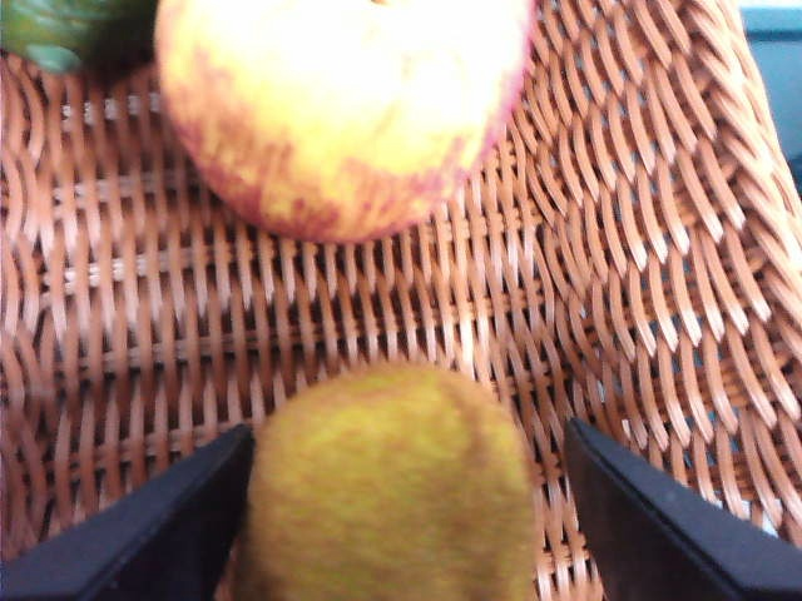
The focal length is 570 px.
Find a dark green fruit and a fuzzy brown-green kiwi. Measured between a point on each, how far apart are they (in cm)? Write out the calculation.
Dark green fruit: pixel (63, 25), depth ≈ 11.6 cm
Fuzzy brown-green kiwi: pixel (390, 490), depth ≈ 9.0 cm
Difference in the image plane ≈ 11.0 cm
Depth difference = 11.6 - 9.0 = 2.6 cm
Total distance = √(difference in the image plane² + depth difference²) = √(11.0² + 2.6²) = 11.3 cm
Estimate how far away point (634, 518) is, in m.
0.091
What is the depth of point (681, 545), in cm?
7.8
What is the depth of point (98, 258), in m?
0.138
